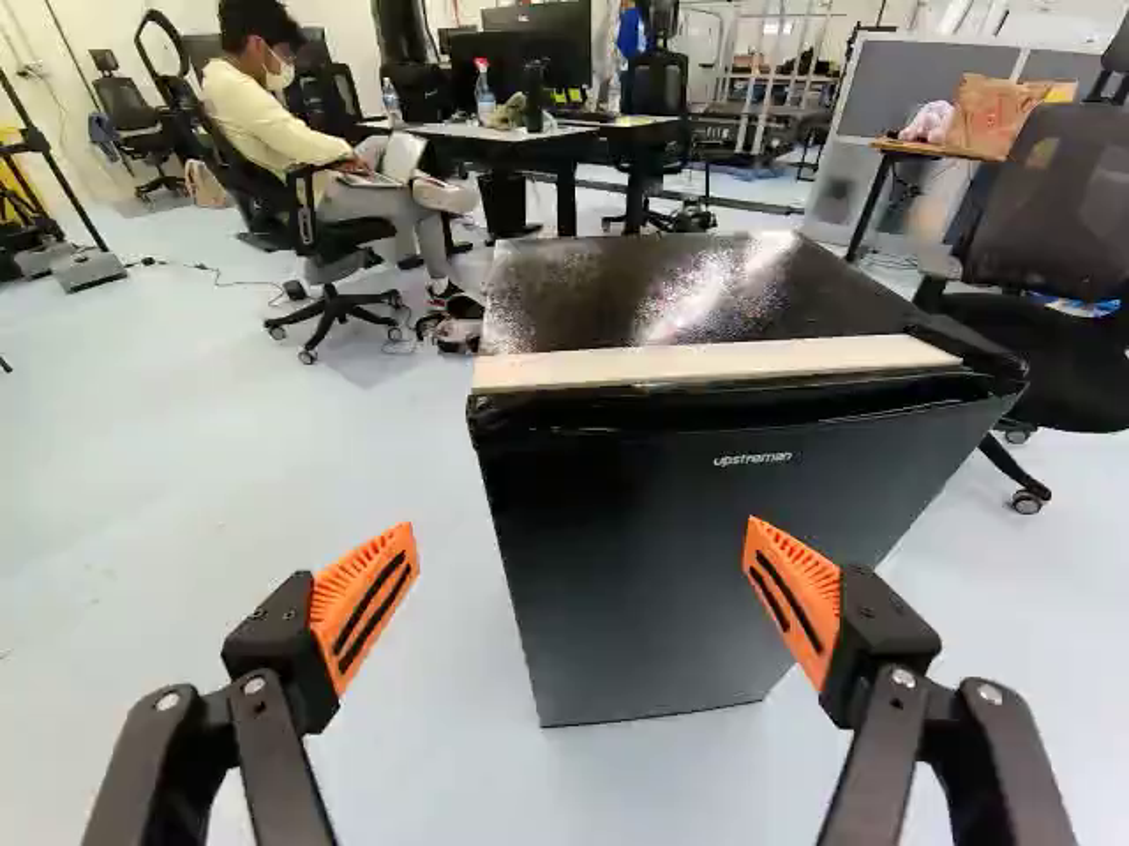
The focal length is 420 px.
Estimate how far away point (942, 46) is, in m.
2.11
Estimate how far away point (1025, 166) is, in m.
1.06
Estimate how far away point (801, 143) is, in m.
5.05
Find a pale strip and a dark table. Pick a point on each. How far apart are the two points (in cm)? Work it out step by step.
Pale strip: pixel (706, 367), depth ≈ 36.1 cm
Dark table: pixel (609, 138), depth ≈ 184.0 cm
Difference across the image ≈ 126.2 cm
Depth difference = 184.0 − 36.1 = 147.9 cm
Straight-line distance = √(difference across the image² + depth difference²) = √(126.2² + 147.9²) = 194.4 cm
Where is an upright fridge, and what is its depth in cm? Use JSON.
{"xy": [706, 527], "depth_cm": 42.8}
